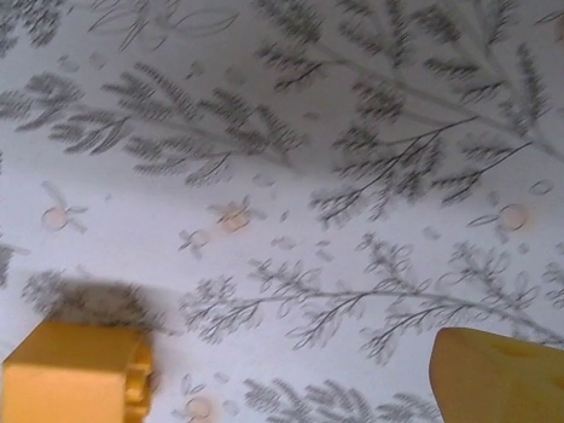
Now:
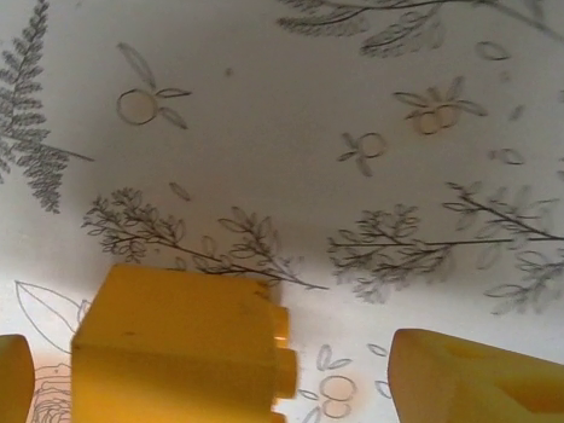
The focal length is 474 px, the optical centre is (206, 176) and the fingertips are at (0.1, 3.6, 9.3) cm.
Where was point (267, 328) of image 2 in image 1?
[127, 357]
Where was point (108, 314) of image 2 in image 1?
[28, 349]
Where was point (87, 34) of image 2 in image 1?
[24, 176]
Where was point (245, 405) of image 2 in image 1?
[106, 404]
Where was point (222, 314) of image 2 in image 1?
[101, 349]
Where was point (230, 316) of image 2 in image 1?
[106, 350]
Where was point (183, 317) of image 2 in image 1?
[75, 351]
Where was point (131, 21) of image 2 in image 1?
[49, 168]
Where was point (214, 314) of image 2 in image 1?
[96, 349]
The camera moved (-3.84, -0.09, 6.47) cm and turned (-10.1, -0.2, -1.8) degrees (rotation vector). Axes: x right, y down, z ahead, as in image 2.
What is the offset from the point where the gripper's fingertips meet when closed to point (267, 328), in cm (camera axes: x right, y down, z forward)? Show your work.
Same point in image 1: (127, 357)
Lens distortion: small
Without the rotation = (127, 357) rotated by (10.1, 0.2, 1.8) degrees = (128, 264)
Disparity in x = 128 - 267 = -139 px
Pixels from centre = 128 - 206 = -78 px
Depth = (focal length * move right - pixels from centre * move ahead) / disparity = (474 * (-3.84) - (-78) * 6.47) / (-139) = (-1820.16 - (-504.66)) / (-139) = -1315.5 / (-139) = 9.5 cm
Right of the camera = (x - centre x) * depth / focal length = (267 - 206) * 9.5 / 474 = 1.2 cm
Down from the camera = (y - centre y) * depth / focal length = (328 - 176) * 9.5 / 474 = 3.0 cm
From the fingertips = (right, down, depth) - fingertips = (1.2, 3.0, 9.5) - (0.1, 3.6, 9.3) = (1.1, -0.6, 0.2) cm
Would closing now pinch that exact spot? yes
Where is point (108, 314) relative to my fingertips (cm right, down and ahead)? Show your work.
Same point in image 1: (28, 349)
Lens distortion: small
Without the rotation = (28, 349) rotated by (10.1, 0.2, 1.8) degrees = (34, 254)
Disparity in x = 34 - 108 = -74 px
Pixels from centre = 34 - 206 = -172 px
Depth = (focal length * move right - pixels from centre * move ahead) / disparity = (474 * (-3.84) - (-172) * 6.47) / (-74) = (-1820.16 - (-1112.84)) / (-74) = -707.32 / (-74) = 9.6 cm
Right of the camera = (x - centre x) * depth / focal length = (108 - 206) * 9.6 / 474 = -2.0 cm
Down from the camera = (y - centre y) * depth / focal length = (314 - 176) * 9.6 / 474 = 2.8 cm
From the fingertips = (right, down, depth) - fingertips = (-2.0, 2.8, 9.6) - (0.1, 3.6, 9.3) = (-2.1, -0.8, 0.3) cm
Would closing now pinch that exact spot? maybe
